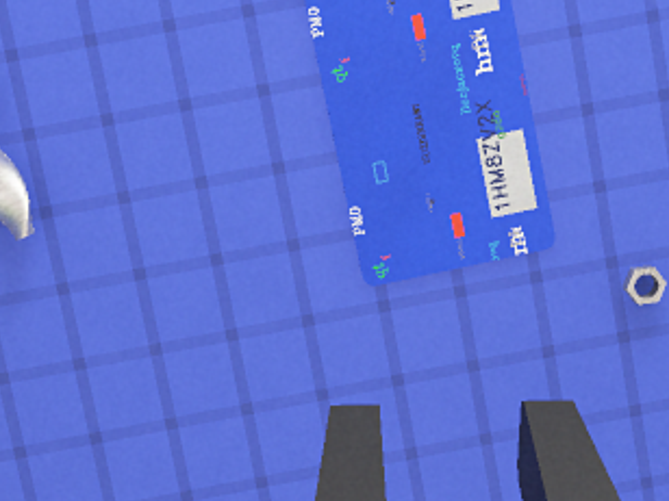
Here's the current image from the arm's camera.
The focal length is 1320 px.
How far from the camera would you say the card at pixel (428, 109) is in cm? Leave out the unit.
35.7

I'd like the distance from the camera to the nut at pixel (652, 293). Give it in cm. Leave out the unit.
36.3

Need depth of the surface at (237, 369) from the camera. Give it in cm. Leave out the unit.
36.4

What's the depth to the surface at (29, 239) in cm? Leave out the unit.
35.8

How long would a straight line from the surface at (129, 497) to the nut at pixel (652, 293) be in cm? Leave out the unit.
15.6

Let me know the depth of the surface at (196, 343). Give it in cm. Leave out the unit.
36.3

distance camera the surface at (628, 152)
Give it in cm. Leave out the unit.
36.1

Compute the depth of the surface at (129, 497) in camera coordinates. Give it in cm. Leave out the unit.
36.7

